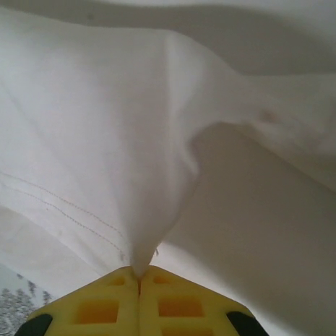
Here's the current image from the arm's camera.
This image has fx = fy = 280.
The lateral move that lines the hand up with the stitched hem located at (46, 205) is 48 millimetres left.
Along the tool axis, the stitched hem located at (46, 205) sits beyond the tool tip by 61 millimetres.
